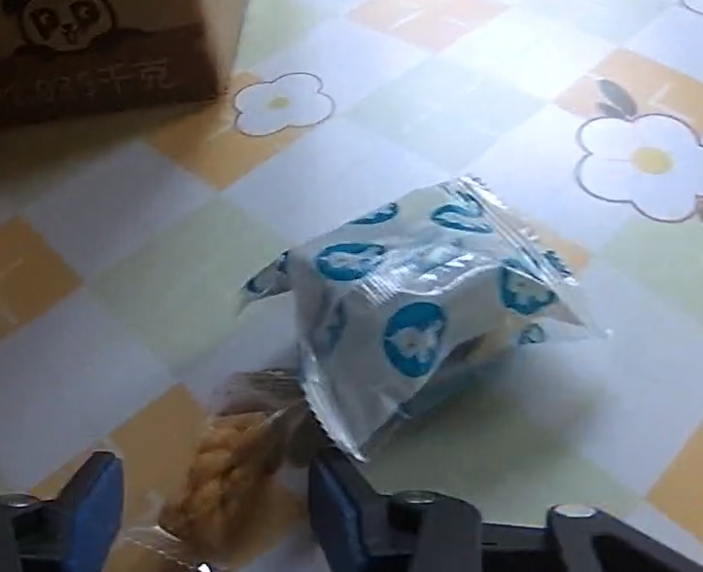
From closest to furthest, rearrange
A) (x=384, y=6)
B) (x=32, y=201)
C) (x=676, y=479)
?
(x=676, y=479), (x=32, y=201), (x=384, y=6)

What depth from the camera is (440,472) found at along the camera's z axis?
0.557ft

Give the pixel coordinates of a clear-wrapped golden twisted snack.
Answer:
(229,481)

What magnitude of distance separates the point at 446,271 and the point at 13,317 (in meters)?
0.142

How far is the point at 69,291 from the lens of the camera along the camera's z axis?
8.71 inches

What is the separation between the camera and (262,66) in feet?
0.960

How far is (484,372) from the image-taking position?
0.186 metres

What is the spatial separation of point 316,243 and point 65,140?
153mm

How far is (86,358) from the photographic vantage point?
0.203m

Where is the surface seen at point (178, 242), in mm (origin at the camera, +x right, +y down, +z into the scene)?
(-56, -14, 231)

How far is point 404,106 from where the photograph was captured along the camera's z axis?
26.5 centimetres

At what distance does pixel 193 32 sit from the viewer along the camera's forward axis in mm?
255

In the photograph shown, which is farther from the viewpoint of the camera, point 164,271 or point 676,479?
point 164,271

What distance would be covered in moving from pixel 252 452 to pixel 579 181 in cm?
14.0

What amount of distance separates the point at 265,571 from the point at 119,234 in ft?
0.426

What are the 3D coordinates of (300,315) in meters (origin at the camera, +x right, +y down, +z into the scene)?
(-0.012, 0.007, 0.167)

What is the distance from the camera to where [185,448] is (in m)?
0.181

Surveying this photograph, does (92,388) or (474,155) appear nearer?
(92,388)
